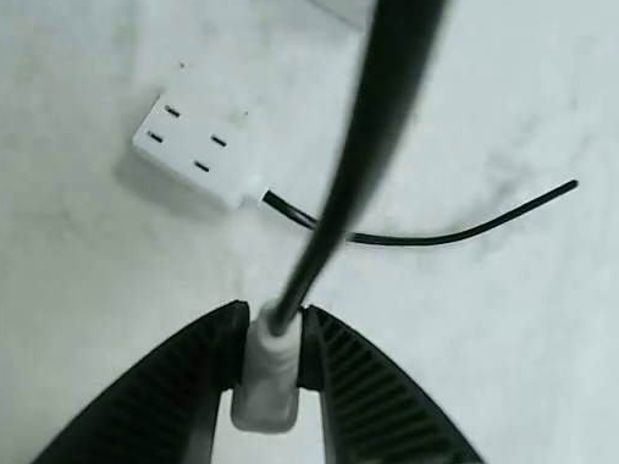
Prompt: The white two-prong plug at pixel (264,390) is how far from the camera?
Response: It's about 12.4 cm away.

Prompt: Judge whether the outlet block at pixel (195,145) lies more than 10 cm away from the camera.
Response: Yes

Prompt: For this image, is pixel (134,181) less than 40 cm away from the camera?
Response: Yes

Prompt: Give me the depth of the short black lead at pixel (432,241).
Response: Roughly 22.2 cm from the viewpoint.

Prompt: What's the camera's distance to pixel (565,239)?
Response: It's about 22.4 cm away.

Prompt: Compute the norm of the vector from the short black lead at pixel (432,241) to pixel (575,149).
Response: Approximately 7.0 cm.

Prompt: Distance of pixel (160,142) from the lens?
Response: Around 22.9 cm.

Prompt: Based on this photo, what's the distance between the white two-prong plug at pixel (264,390) and pixel (565,239)?
Response: About 15.4 cm.

